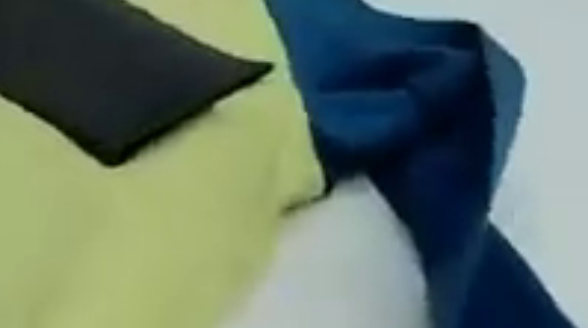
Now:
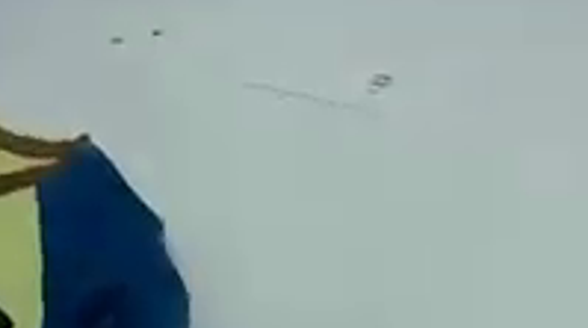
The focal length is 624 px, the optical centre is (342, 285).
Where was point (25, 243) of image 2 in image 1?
[254, 20]
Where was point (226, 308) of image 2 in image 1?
hidden
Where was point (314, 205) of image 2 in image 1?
[530, 59]
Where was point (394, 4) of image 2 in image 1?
out of view
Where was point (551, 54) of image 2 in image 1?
out of view
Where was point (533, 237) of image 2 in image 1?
out of view
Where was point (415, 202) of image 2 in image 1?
out of view
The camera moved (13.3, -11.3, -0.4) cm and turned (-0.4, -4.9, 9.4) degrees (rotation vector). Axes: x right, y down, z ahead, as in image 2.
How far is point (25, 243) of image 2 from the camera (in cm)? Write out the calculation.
Match in image 1: (254, 20)
Lens distortion: too large to triangulate
Estimated depth: about 31.5 cm
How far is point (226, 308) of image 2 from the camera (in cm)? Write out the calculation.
Match in image 1: hidden, so can't triangulate
Estimated depth: about 29.4 cm
